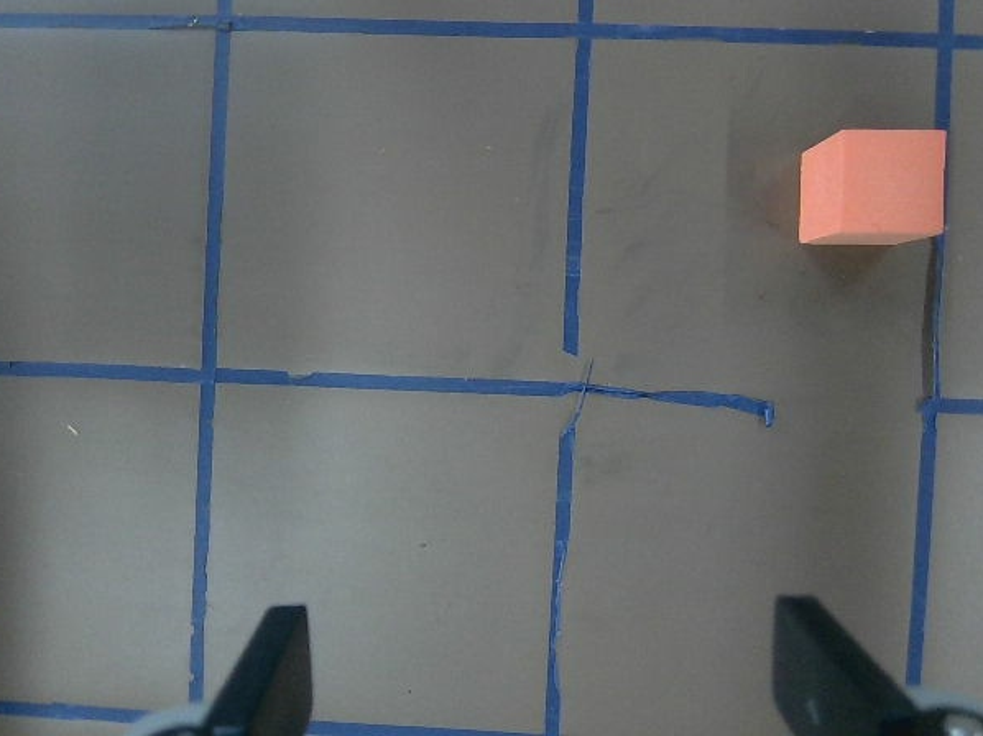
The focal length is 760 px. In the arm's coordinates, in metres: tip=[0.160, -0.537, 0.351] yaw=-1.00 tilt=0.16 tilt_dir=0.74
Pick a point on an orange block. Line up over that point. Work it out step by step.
Orange block: at (873, 184)
Spot straight below the gripper: (518, 455)
Offset right in the image ≈ 0.208 m
Offset up in the image ≈ 0.160 m
Image right, in the arm's axes = (cos(yaw), sin(yaw)) = (cos(-1.00), sin(-1.00)) = (0.540, -0.841)
Image up, in the arm's axes = (-sin(yaw), cos(yaw)) = (0.841, 0.540)
Move = offset right * image right + offset up * image up = 0.208 * (0.540, -0.841) + 0.160 * (0.841, 0.540) = (0.247, -0.089) m
Goal = tip + move = (0.160, -0.537) + (0.247, -0.089) = (0.407, -0.626) m
Length of the move = sqrt(0.247^2 + (-0.089)^2) = 0.263 m
Already lined up (within 0.02 m)? 0.263 >= 0.02, so no
